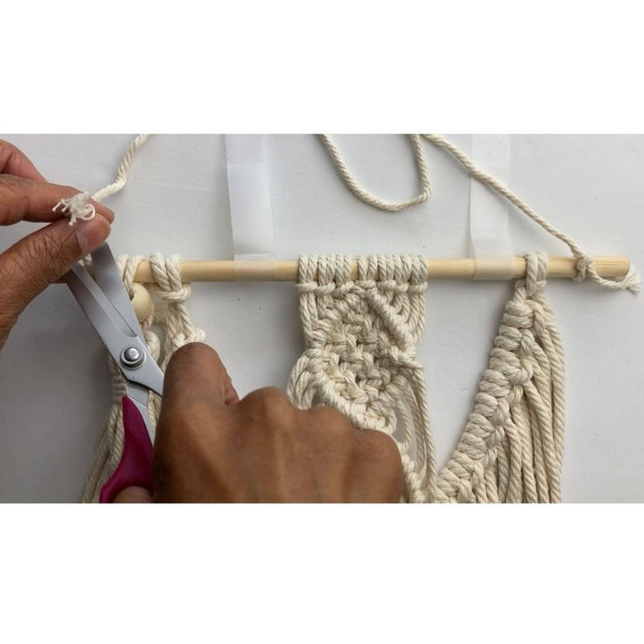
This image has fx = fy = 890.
(1) Sanity check: how long is the wooden dowel rod at (x=435, y=267) really in cm? A rough figure will do.
Solution: around 20 cm
(2) Checking: how far is the wooden dowel rod at (x=435, y=267) from my camera right now in cm? A rough figure will do.
Solution: around 36 cm
(3) the depth at the pair of scissors at (x=128, y=360) in cm? A rough figure will do.
Solution: around 34 cm
